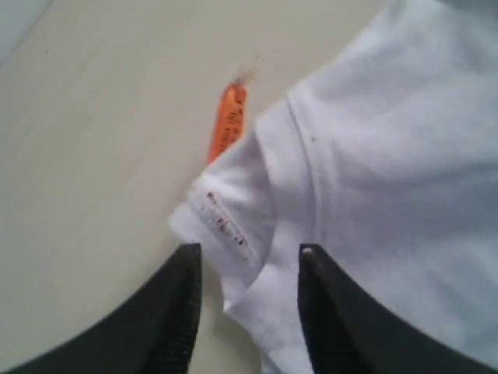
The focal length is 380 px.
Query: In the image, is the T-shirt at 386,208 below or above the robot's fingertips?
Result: above
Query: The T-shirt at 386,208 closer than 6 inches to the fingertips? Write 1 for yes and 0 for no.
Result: 1
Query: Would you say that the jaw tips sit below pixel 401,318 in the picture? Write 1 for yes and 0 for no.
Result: 0
